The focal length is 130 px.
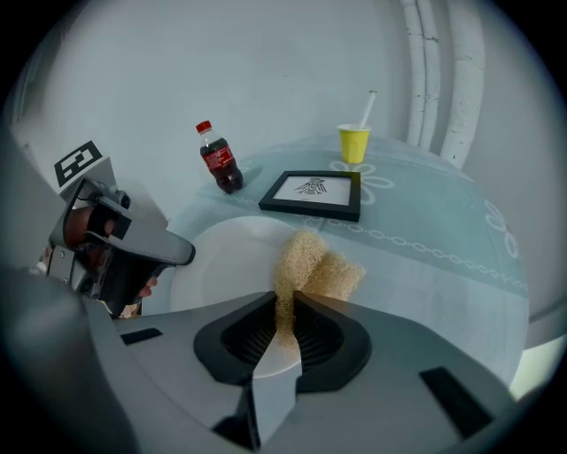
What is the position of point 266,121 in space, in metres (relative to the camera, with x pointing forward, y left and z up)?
(0.558, 0.089, 0.520)

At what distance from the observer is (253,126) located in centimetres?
57.1

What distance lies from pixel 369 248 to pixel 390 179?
0.560 feet

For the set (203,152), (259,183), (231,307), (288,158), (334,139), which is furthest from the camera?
(334,139)

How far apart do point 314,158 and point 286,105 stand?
431 millimetres

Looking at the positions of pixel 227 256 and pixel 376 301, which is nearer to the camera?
pixel 376 301

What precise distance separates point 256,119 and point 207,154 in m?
0.50

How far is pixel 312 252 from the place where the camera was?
12.7 cm

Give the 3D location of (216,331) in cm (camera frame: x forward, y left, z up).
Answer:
(5.2, 3.3, -5.0)

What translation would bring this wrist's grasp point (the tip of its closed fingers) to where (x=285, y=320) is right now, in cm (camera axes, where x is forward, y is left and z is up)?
(-0.7, -0.8, -2.5)

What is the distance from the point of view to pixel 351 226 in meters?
0.16

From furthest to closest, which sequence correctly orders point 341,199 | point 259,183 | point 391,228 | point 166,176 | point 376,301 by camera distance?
point 166,176, point 259,183, point 341,199, point 391,228, point 376,301

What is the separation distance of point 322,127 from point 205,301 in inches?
30.99

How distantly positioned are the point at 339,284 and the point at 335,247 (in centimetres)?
4.5

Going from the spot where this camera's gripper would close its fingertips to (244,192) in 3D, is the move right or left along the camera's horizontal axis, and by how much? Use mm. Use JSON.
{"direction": "left", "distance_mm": 80}

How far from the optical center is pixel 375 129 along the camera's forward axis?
54.3cm

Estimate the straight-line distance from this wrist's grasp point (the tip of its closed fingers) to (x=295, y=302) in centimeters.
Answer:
1.9

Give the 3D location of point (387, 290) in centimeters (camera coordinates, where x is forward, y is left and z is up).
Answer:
(10.2, -9.7, -5.9)

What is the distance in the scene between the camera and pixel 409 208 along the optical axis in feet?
0.51

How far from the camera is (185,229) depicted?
25.2cm

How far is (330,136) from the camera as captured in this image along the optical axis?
0.45 metres

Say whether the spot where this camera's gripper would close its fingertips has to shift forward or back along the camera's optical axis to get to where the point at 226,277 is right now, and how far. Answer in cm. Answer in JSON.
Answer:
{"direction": "forward", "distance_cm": 4.0}

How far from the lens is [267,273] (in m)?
0.14

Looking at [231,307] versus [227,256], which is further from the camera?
[227,256]

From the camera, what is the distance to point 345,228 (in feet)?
0.53

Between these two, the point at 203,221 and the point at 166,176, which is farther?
the point at 166,176

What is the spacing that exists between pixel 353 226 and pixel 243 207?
19.3 cm
